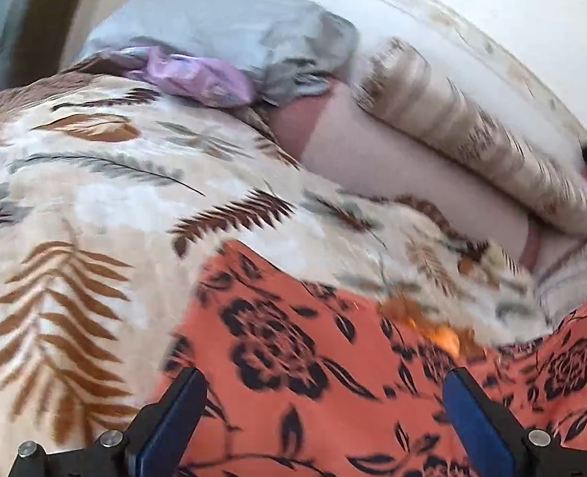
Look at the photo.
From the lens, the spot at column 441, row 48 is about 30.7 in away.
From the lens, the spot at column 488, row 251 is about 25.3 in away.
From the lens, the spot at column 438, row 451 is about 6.7 in away.
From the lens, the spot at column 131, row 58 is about 22.0 in away.
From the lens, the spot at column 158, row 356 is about 7.1 in away.
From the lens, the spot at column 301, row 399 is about 6.7 in away.
